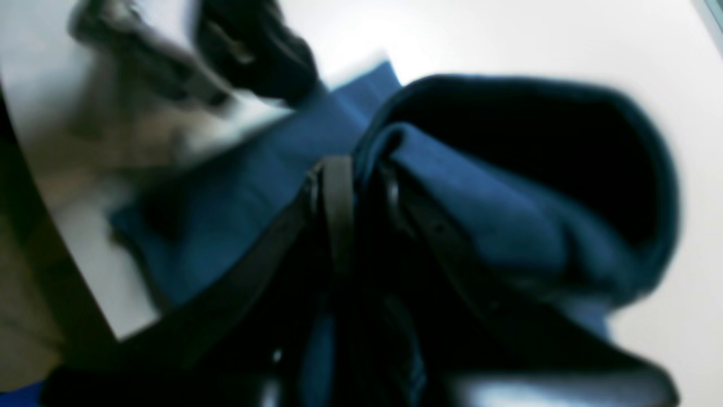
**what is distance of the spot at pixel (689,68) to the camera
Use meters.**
0.288 m

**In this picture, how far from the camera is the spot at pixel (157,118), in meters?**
0.191 m

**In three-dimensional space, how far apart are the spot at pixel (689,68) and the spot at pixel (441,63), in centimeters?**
26.3 cm

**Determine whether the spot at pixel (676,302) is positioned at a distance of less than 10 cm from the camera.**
no

